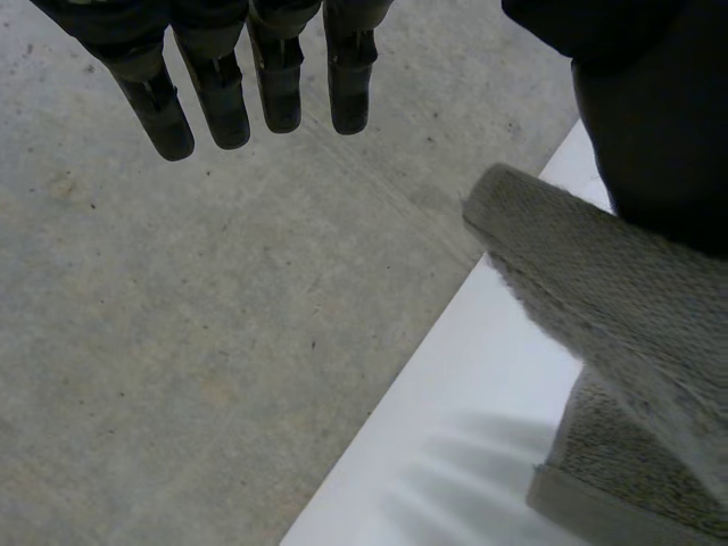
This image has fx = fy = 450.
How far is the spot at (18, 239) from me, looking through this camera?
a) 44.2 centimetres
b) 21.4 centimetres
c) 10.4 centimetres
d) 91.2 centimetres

a

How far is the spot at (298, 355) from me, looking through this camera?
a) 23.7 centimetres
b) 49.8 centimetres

b

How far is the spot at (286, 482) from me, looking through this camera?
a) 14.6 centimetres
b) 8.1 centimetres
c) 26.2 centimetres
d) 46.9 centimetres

d

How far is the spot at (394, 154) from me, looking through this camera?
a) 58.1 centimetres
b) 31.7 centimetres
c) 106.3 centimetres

a

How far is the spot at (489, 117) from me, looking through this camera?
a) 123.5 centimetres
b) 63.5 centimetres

b

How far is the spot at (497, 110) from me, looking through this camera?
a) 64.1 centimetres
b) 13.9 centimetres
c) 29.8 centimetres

a

